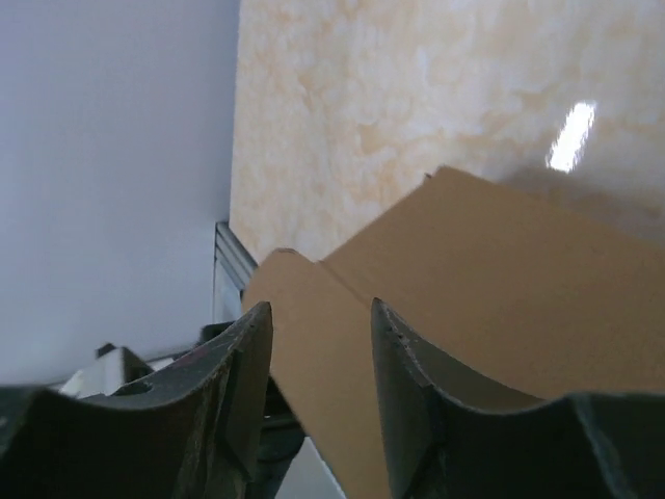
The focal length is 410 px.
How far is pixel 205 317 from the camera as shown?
0.832 m

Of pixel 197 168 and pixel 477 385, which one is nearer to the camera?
pixel 477 385

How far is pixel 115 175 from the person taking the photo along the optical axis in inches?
24.15

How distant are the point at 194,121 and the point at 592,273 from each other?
0.610 metres

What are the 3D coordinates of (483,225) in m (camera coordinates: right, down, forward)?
(0.072, -0.013, 0.193)

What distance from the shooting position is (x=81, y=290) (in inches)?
26.50

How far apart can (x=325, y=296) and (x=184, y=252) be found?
2.001 ft

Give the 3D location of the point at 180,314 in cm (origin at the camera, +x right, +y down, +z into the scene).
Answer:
(-30.0, 12.1, 80.0)

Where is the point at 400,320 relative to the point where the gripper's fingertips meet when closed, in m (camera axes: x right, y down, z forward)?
(0.024, 0.000, -0.028)

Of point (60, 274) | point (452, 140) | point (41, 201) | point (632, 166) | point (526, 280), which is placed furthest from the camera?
point (60, 274)

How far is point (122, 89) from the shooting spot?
1.846ft

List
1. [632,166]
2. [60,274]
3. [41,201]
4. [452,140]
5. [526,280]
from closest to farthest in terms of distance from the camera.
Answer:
1. [526,280]
2. [632,166]
3. [452,140]
4. [41,201]
5. [60,274]

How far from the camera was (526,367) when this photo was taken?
0.146m

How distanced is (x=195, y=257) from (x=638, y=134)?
697mm

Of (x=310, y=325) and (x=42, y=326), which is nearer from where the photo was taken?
(x=310, y=325)

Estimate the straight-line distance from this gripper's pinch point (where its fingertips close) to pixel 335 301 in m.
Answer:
0.038

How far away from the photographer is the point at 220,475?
0.244 feet

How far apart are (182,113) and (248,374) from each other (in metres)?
0.612

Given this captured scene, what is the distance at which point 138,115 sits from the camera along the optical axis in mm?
590

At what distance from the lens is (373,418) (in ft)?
0.475

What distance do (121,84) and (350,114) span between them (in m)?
0.381

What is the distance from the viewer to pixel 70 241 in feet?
2.054

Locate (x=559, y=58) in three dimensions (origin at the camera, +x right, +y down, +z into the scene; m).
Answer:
(0.119, -0.102, 0.210)

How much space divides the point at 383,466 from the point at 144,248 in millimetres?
659

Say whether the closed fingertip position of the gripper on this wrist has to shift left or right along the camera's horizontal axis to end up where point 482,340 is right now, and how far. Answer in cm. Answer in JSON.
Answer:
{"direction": "right", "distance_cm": 6.2}

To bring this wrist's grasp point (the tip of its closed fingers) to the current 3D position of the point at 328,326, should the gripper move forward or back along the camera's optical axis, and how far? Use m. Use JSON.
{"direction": "forward", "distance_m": 0.028}

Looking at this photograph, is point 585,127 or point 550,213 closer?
point 550,213
